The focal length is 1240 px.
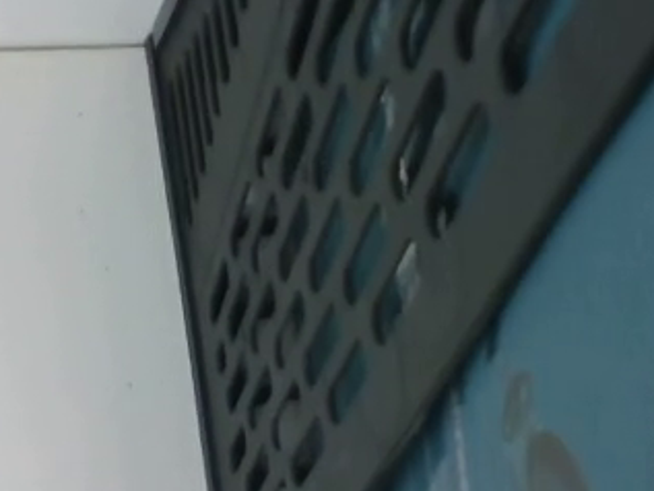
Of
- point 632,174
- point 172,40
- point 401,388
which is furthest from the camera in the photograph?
point 172,40

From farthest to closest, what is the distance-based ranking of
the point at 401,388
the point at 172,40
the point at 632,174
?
the point at 172,40 → the point at 401,388 → the point at 632,174

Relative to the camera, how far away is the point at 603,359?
0.474 ft

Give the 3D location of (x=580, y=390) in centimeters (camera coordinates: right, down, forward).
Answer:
(3.1, 1.8, 15.0)

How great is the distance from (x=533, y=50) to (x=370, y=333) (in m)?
0.07

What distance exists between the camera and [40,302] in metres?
0.37

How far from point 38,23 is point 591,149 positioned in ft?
0.84

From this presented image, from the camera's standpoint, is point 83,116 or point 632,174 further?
point 83,116

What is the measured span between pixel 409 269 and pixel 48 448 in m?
0.20

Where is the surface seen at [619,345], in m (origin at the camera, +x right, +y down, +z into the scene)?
(0.033, 0.011, 0.141)

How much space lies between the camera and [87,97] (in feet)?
1.28

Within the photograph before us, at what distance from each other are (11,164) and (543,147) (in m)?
0.26

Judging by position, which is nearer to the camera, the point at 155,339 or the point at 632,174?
the point at 632,174

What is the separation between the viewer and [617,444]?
14.3 cm

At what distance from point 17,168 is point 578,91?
0.26 meters

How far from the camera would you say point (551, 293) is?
15.5 cm

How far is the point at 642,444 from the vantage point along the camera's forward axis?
0.452 feet

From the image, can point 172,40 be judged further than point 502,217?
Yes

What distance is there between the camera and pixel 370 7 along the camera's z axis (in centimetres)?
20.3

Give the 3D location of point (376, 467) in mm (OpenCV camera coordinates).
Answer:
(8, 38, 210)

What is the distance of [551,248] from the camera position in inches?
6.08

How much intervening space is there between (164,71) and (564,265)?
23.2cm

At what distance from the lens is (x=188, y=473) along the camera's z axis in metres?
0.37
